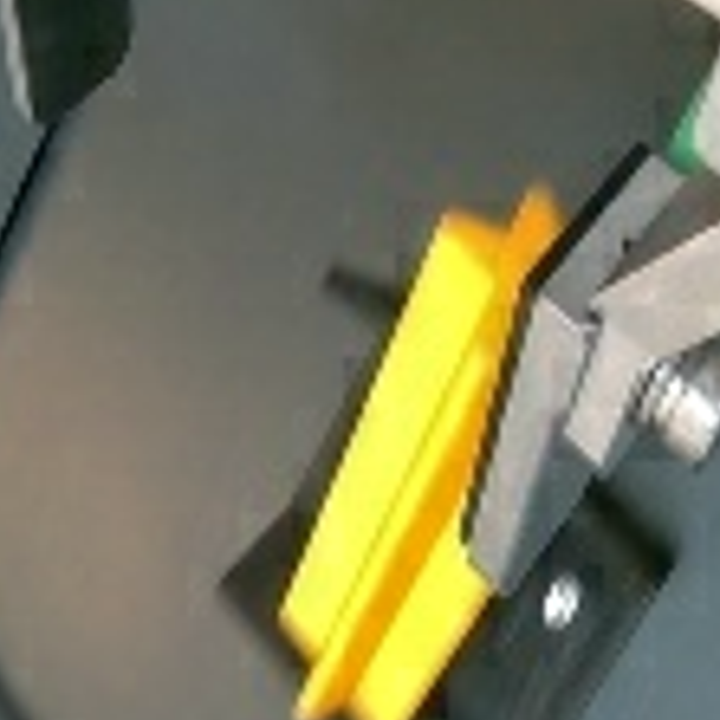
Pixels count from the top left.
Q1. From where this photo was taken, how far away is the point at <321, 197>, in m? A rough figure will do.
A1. 0.40 m

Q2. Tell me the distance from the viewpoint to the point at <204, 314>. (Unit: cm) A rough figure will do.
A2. 42 cm

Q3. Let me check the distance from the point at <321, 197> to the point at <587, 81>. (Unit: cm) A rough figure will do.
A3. 10 cm

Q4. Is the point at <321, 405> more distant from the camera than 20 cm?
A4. yes

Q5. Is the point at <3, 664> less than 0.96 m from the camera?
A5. yes

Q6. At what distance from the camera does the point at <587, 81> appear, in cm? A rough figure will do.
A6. 37 cm

